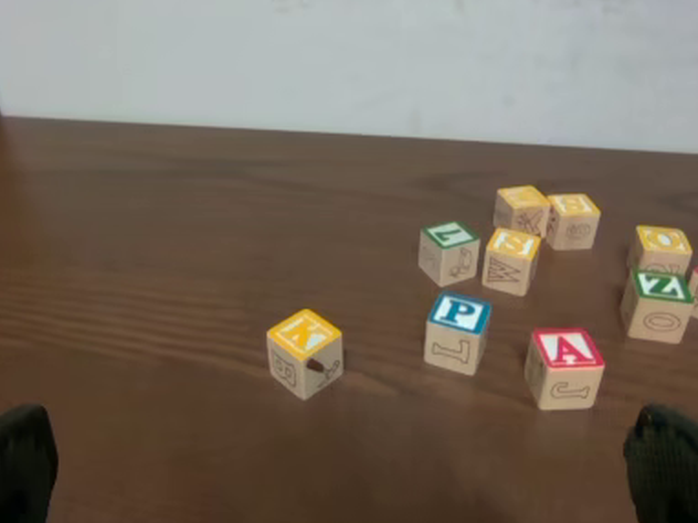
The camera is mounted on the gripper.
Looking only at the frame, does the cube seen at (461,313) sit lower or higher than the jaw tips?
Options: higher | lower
higher
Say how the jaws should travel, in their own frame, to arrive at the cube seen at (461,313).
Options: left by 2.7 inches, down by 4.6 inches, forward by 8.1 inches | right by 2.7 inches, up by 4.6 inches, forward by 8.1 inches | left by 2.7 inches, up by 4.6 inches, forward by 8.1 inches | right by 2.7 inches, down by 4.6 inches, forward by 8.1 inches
right by 2.7 inches, down by 4.6 inches, forward by 8.1 inches
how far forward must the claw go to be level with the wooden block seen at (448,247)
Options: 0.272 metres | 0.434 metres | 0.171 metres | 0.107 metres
0.272 metres
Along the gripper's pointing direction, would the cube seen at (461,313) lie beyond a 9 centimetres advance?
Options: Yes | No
Yes
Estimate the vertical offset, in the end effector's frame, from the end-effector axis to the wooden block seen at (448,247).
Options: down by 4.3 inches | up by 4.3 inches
down by 4.3 inches
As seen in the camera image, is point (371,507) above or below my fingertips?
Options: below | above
below
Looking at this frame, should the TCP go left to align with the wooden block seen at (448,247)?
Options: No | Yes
No
